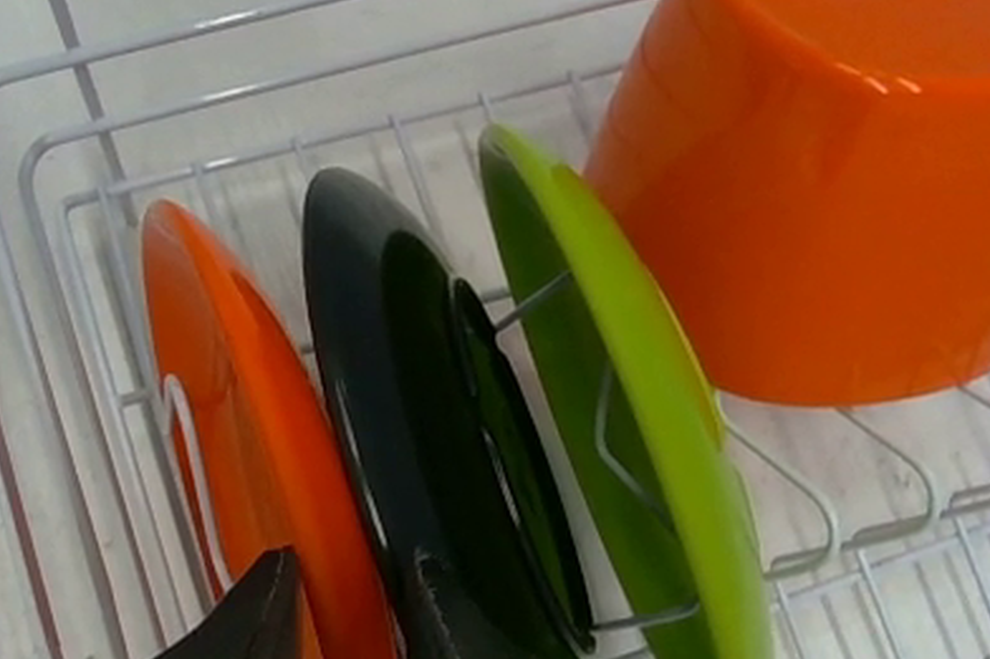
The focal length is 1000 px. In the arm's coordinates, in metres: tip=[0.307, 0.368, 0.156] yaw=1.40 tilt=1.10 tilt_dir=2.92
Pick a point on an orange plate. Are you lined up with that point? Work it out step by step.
Orange plate: at (276, 475)
Spot straight below the gripper: (346, 546)
Error right in the image ≈ -0.011 m
Error up in the image ≈ 0.011 m
Image right, in the arm's axes = (cos(yaw), sin(yaw)) = (cos(1.40), sin(1.40)) = (0.170, 0.985)
Image up, in the arm's axes = (-sin(yaw), cos(yaw)) = (-0.985, 0.170)
Move = error right × image right + error up × image up = -0.011 × (0.170, 0.985) + 0.011 × (-0.985, 0.170) = (-0.013, -0.009) m
New position = tip + move = (0.307, 0.368) + (-0.013, -0.009) = (0.294, 0.359) m
Length of the move = √((-0.013)² + (-0.009)²) = 0.016 m
Lined up (within 0.02 m)? 0.016 < 0.02, so yes
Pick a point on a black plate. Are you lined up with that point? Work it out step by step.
Black plate: at (445, 460)
Spot straight below the gripper: (346, 546)
Error right in the image ≈ 0.017 m
Error up in the image ≈ 0.015 m
Image right, in the arm's axes = (cos(yaw), sin(yaw)) = (cos(1.40), sin(1.40)) = (0.170, 0.985)
Image up, in the arm's axes = (-sin(yaw), cos(yaw)) = (-0.985, 0.170)
Move = error right × image right + error up × image up = 0.017 × (0.170, 0.985) + 0.015 × (-0.985, 0.170) = (-0.012, 0.019) m
New position = tip + move = (0.307, 0.368) + (-0.012, 0.019) = (0.295, 0.387) m
Length of the move = √((-0.012)² + 0.019²) = 0.022 m
Lined up (within 0.02 m)? 0.022 ≥ 0.02, so no
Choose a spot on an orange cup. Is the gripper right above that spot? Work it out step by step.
Orange cup: at (854, 140)
Spot straight below the gripper: (346, 546)
Error right in the image ≈ 0.102 m
Error up in the image ≈ 0.081 m
Image right, in the arm's axes = (cos(yaw), sin(yaw)) = (cos(1.40), sin(1.40)) = (0.170, 0.985)
Image up, in the arm's axes = (-sin(yaw), cos(yaw)) = (-0.985, 0.170)
Move = error right × image right + error up × image up = 0.102 × (0.170, 0.985) + 0.081 × (-0.985, 0.170) = (-0.062, 0.114) m
New position = tip + move = (0.307, 0.368) + (-0.062, 0.114) = (0.245, 0.482) m
Length of the move = √((-0.062)² + 0.114²) = 0.130 m
Lined up (within 0.02 m)? 0.130 ≥ 0.02, so no
